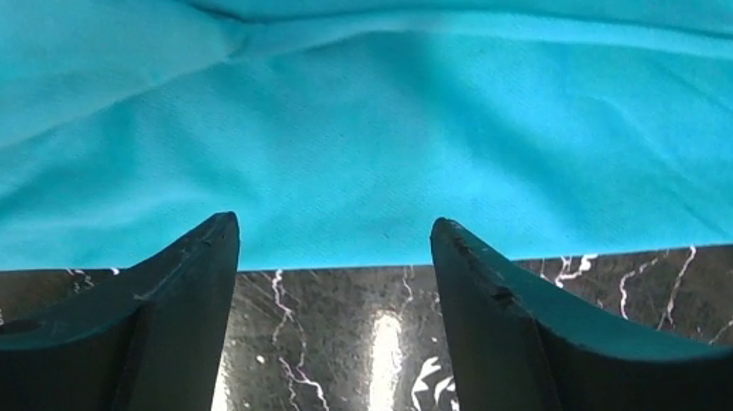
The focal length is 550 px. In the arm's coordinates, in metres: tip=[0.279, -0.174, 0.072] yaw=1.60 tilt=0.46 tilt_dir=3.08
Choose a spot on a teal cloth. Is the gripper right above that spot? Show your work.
Teal cloth: at (345, 31)
Where the gripper would land: (330, 158)
Gap right in the image: about 0.004 m
Gap up in the image: about 0.045 m
Image right, in the arm's axes = (cos(yaw), sin(yaw)) = (cos(1.60), sin(1.60)) = (-0.029, 1.000)
Image up, in the arm's axes = (-sin(yaw), cos(yaw)) = (-1.000, -0.029)
Move = gap right * image right + gap up * image up = 0.004 * (-0.029, 1.000) + 0.045 * (-1.000, -0.029) = (-0.045, 0.003) m
Target = tip + move = (0.279, -0.174) + (-0.045, 0.003) = (0.234, -0.171) m
Length of the move = sqrt((-0.045)^2 + 0.003^2) = 0.045 m
Lined up (within 0.02 m)? 0.045 >= 0.02, so no
